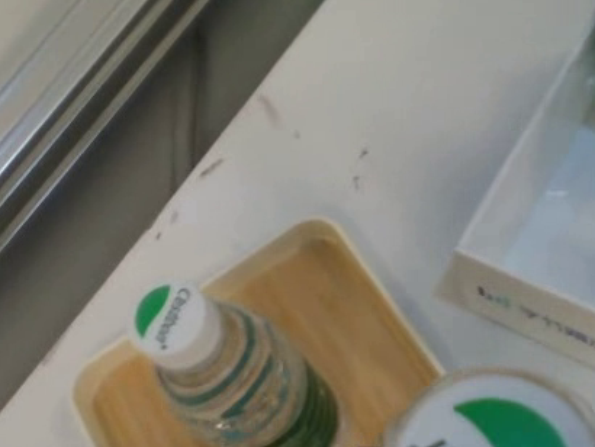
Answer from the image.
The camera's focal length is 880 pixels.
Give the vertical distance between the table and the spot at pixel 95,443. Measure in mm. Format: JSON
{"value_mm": 17}
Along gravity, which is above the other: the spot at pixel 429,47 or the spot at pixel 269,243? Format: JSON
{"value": "spot at pixel 269,243"}
